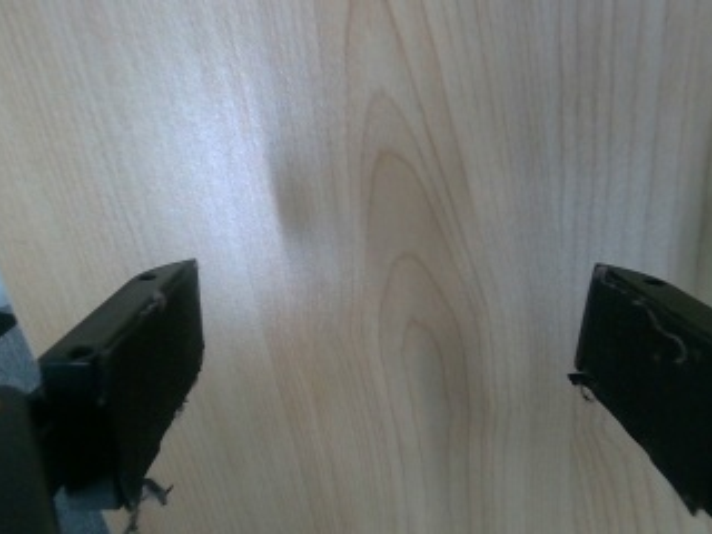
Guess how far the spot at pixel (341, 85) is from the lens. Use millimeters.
127 millimeters.

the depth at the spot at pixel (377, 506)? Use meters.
0.172 meters from the camera.

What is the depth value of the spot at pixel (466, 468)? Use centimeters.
It's 16.5 centimeters away.

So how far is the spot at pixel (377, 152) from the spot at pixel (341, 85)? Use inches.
0.8 inches

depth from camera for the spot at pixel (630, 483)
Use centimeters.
Roughly 16.5 centimeters from the viewpoint.

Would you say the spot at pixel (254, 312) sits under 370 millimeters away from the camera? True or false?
True

